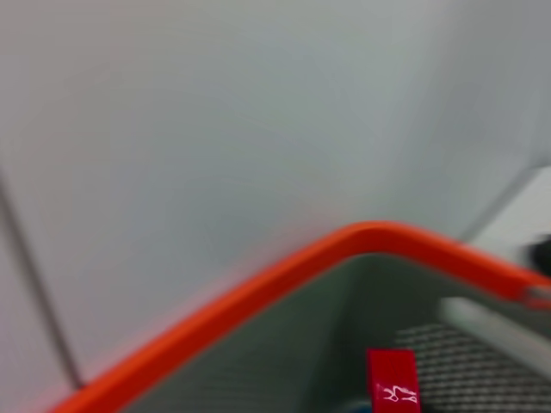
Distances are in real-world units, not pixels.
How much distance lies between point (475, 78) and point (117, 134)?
1.239 feet

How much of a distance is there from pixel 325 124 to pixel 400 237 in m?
0.102

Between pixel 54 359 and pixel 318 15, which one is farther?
pixel 318 15

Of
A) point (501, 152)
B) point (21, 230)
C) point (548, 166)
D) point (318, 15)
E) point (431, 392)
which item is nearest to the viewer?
point (21, 230)

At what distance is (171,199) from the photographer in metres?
0.266

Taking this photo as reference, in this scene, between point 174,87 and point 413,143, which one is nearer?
point 174,87

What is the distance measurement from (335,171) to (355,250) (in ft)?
0.195

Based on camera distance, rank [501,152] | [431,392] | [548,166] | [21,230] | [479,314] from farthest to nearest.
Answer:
1. [548,166]
2. [501,152]
3. [431,392]
4. [479,314]
5. [21,230]

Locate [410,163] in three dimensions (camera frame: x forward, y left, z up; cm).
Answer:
(45.2, -12.0, 3.9)

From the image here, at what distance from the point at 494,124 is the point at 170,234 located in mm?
435

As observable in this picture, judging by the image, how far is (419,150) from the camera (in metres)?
0.457

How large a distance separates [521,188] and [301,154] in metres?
0.531

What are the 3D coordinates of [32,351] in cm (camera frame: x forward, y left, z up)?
(24.2, 10.8, -6.5)

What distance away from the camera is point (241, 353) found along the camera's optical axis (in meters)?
0.337

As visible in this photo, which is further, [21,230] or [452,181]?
[452,181]

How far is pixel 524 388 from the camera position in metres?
0.368

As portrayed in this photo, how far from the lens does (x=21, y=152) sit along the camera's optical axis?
203 millimetres

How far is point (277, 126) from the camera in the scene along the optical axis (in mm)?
305

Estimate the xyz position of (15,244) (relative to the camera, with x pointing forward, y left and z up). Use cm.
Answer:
(21.7, 10.4, -1.4)

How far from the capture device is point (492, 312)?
36.7cm

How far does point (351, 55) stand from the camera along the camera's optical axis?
33.4 cm

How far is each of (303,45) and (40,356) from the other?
0.211m

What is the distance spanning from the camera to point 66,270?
23.8 centimetres
